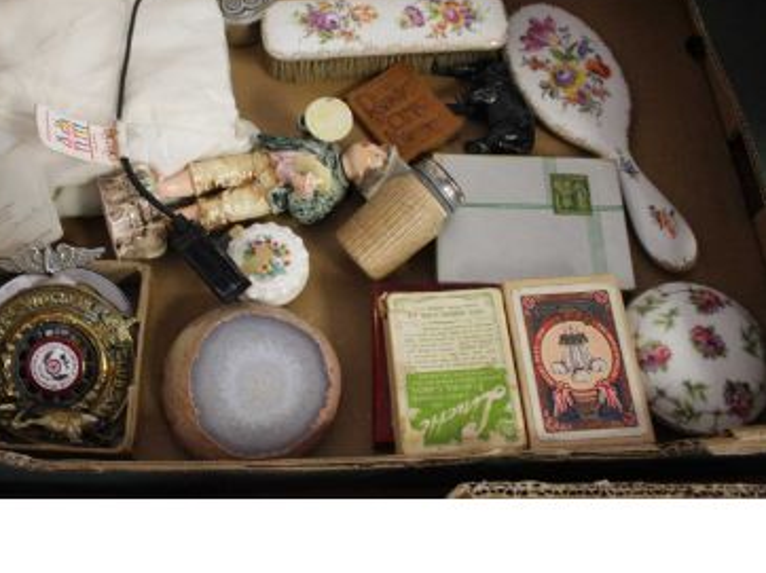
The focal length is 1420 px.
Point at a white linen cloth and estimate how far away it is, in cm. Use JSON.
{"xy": [79, 49], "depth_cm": 77.9}
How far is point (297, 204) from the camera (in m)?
0.77
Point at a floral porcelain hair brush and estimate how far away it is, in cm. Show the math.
Position in the image: (593, 117)
Edges: (523, 7), (686, 269)
Size in pixels = √((686 − 523)² + (269 − 7)²) = 309 px
True size ≈ 17.7 cm
Depth = focal length × true size / size in pixels = 1420 × 17.7 / 309 = 81.3 cm
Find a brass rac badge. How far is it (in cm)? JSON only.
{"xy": [53, 368], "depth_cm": 70.9}
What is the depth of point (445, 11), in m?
0.82
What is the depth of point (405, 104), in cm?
81.1
